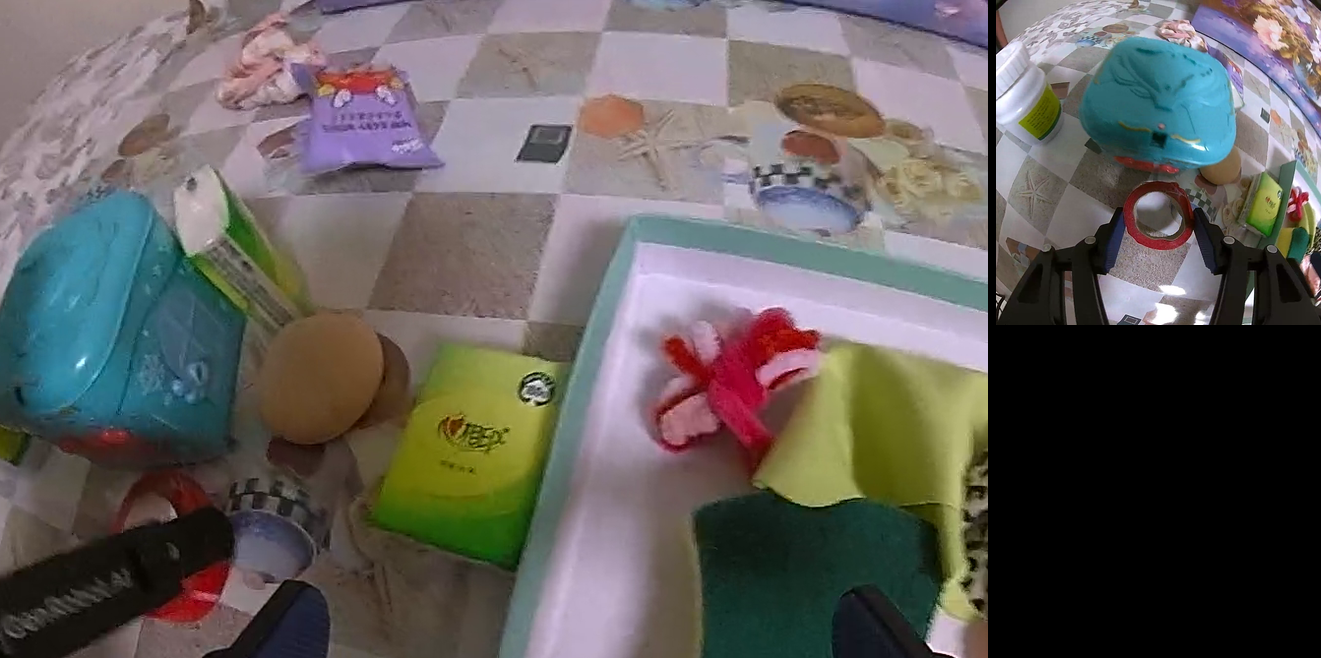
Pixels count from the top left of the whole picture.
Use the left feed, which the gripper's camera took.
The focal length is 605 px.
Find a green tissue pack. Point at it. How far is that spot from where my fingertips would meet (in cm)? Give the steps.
Where the fingertips would meet: pixel (579, 573), depth ≈ 12.9 cm
Green tissue pack: pixel (476, 463), depth ≈ 16.9 cm
Ahead = object depth - fingertip depth = 16.9 - 12.9 = 4.0 cm
Right of the fingertips ≈ -2.9 cm
Down from the fingertips ≈ -2.1 cm
Straight-line distance = sqrt(ahead^2 + right^2 + down^2) = sqrt(4.0^2 + (-2.9)^2 + (-2.1)^2) = 5.4 cm
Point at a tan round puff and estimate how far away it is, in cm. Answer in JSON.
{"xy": [323, 384], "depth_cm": 20.1}
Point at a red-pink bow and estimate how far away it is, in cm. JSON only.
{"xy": [722, 374], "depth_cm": 16.9}
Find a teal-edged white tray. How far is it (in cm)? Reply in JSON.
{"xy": [575, 405], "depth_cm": 17.0}
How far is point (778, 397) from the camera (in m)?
0.170
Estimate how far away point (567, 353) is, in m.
0.207
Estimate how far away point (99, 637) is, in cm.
8.6
